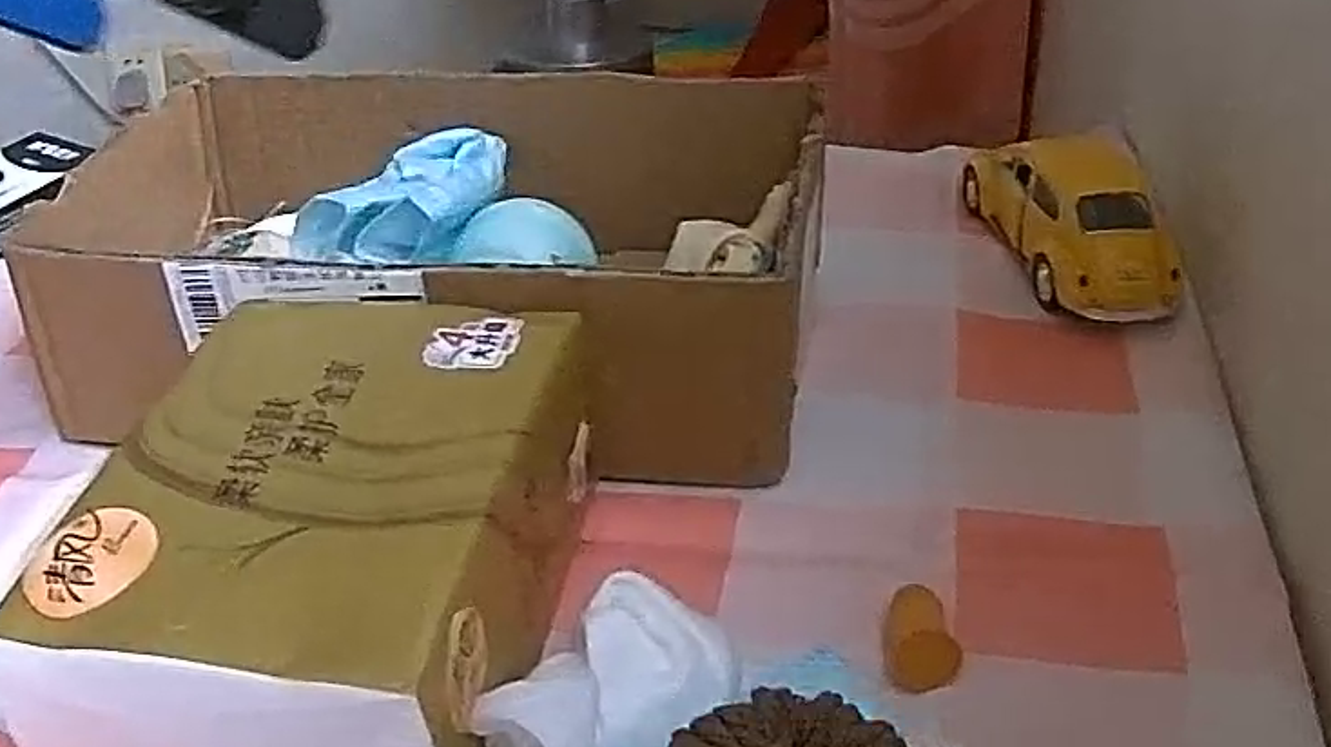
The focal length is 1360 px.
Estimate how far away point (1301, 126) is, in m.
0.347
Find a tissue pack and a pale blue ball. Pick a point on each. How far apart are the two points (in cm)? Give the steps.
Tissue pack: at (296, 552), depth: about 24.0 cm
Pale blue ball: at (524, 227), depth: about 39.0 cm
Offset in the image plane: about 9.0 cm
Depth offset = 39.0 - 24.0 = 15.0 cm
Distance = sqrt(offset in the image plane^2 + depth offset^2) = sqrt(9.0^2 + 15.0^2) = 17.5 cm
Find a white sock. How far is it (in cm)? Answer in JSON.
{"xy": [612, 682], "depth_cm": 25.1}
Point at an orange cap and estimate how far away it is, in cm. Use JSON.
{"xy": [916, 639], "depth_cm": 29.6}
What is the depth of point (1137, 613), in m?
0.322
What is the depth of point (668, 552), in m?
0.339
